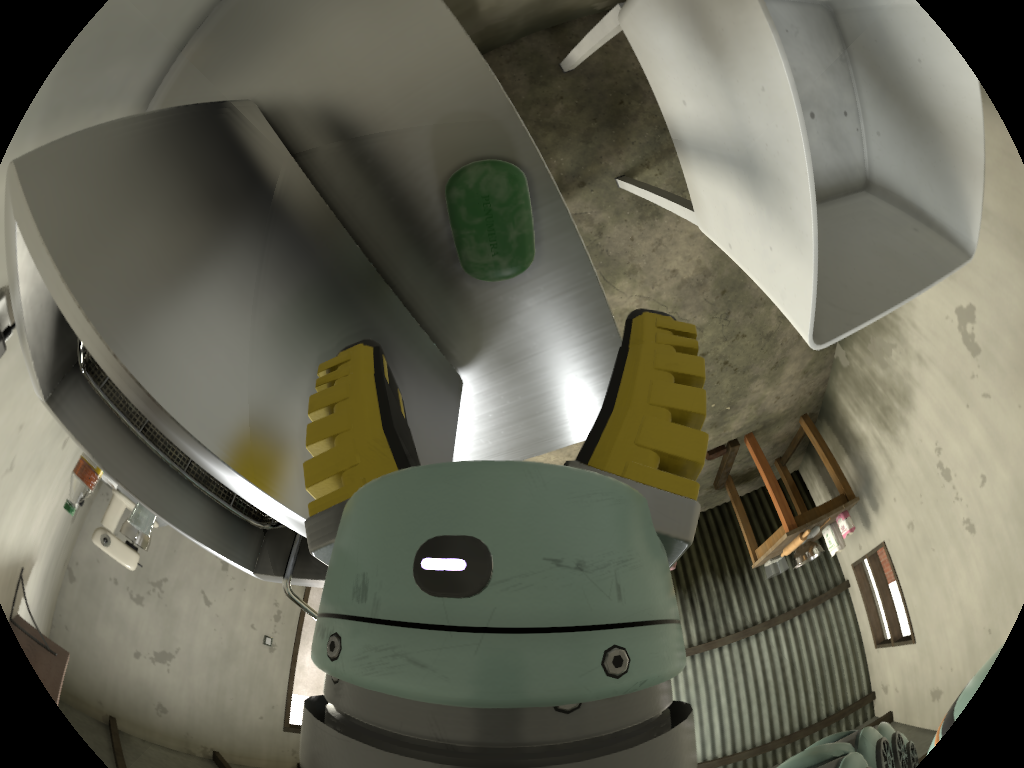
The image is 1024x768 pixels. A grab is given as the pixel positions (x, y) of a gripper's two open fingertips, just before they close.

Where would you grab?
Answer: [[440, 225], [546, 210]]

